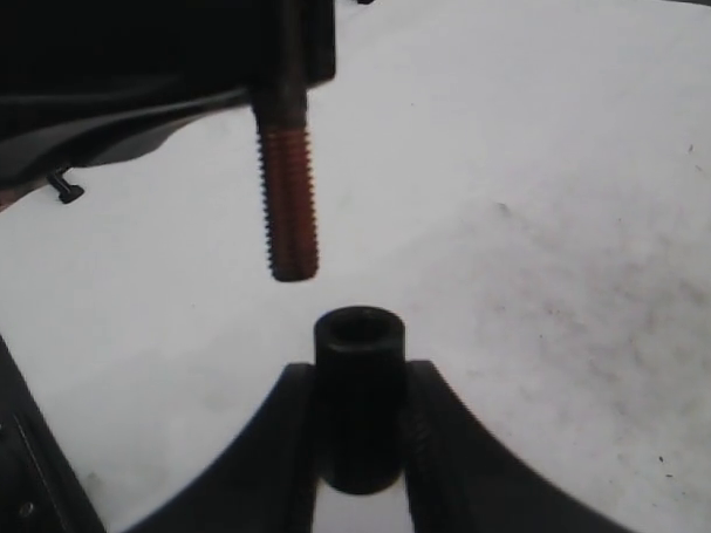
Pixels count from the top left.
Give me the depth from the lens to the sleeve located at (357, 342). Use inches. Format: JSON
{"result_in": 4.2}
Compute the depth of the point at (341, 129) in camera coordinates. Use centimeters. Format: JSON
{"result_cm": 51.6}
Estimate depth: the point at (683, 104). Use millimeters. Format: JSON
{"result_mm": 418}
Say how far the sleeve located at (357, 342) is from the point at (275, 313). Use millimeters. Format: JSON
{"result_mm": 287}
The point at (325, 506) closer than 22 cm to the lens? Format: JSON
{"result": false}
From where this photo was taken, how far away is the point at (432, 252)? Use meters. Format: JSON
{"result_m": 0.388}
